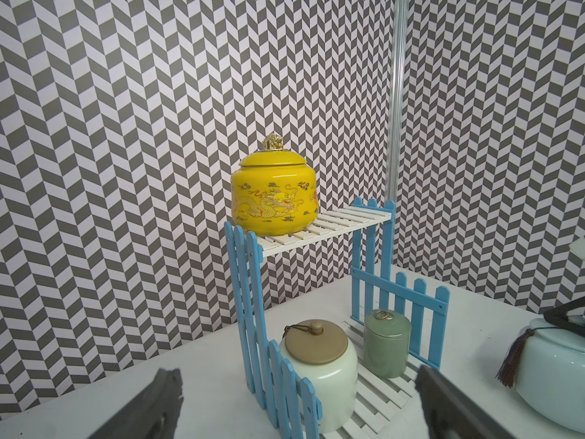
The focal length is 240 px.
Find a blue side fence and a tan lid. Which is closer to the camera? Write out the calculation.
Blue side fence: pixel (278, 389), depth ~ 33.3 cm
Tan lid: pixel (315, 339), depth ~ 38.5 cm
Comparison: 33.3 < 38.5
Closer: blue side fence
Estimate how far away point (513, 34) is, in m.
0.587
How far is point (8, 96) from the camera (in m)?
0.381
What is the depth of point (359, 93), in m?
0.766
